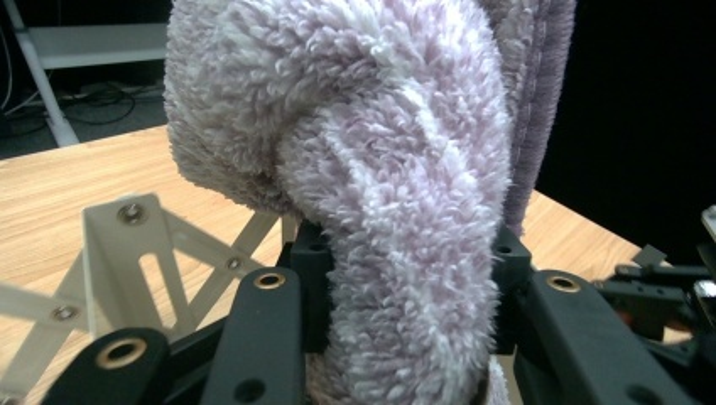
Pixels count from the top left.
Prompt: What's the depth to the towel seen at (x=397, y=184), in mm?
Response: about 67 mm

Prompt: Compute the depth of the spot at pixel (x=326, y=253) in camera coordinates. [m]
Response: about 0.074 m

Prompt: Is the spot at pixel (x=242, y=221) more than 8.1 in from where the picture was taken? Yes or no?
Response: yes

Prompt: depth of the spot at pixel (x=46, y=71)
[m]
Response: about 1.395 m

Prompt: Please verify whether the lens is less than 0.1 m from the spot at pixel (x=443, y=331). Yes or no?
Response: yes

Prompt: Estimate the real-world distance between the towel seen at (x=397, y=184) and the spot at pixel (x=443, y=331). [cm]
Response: about 2.8 cm

